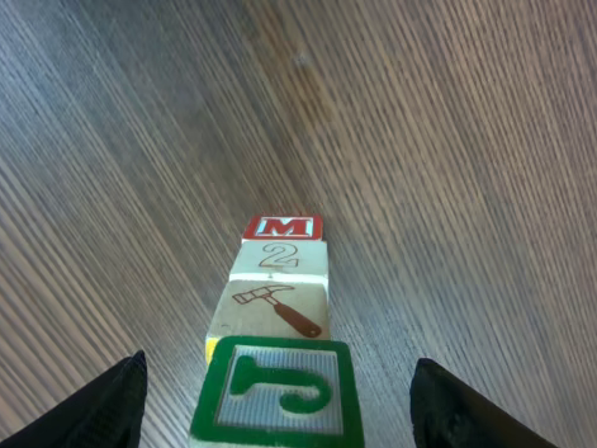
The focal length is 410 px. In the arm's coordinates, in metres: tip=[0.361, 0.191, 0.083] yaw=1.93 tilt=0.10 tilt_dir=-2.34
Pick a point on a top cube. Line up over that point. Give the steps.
Top cube: at (270, 227)
Where the gripper would land: (289, 235)
Gap right in the picture ≈ -0.007 m
Gap up in the picture ≈ 0.010 m
Picture right, in the arm's axes = (cos(yaw), sin(yaw)) = (cos(1.93), sin(1.93)) = (-0.352, 0.936)
Picture up, in the arm's axes = (-sin(yaw), cos(yaw)) = (-0.936, -0.352)
Move = gap right × picture right + gap up × picture up = -0.007 × (-0.352, 0.936) + 0.010 × (-0.936, -0.352) = (-0.007, -0.010) m
Target = tip + move = (0.361, 0.191) + (-0.007, -0.010) = (0.354, 0.181) m
Length of the move = √((-0.007)² + (-0.010)²) = 0.012 m
Lined up to begin with (within 0.02 m)? 0.012 < 0.02, so yes
